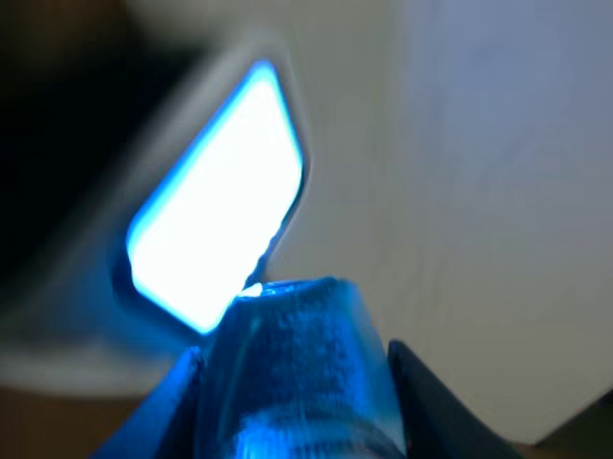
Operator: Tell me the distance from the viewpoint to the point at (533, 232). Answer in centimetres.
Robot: Estimated at 26.8 cm.
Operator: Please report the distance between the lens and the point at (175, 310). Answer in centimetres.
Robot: The point at (175, 310) sits about 12.0 cm away.
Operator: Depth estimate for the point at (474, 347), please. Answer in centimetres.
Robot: Estimated at 42.4 cm.
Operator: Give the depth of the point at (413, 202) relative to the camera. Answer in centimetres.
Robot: It's 26.3 cm away.
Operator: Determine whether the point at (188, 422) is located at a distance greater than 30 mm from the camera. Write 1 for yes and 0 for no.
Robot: 1
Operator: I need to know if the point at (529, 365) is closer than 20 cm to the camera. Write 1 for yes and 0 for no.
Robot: 0
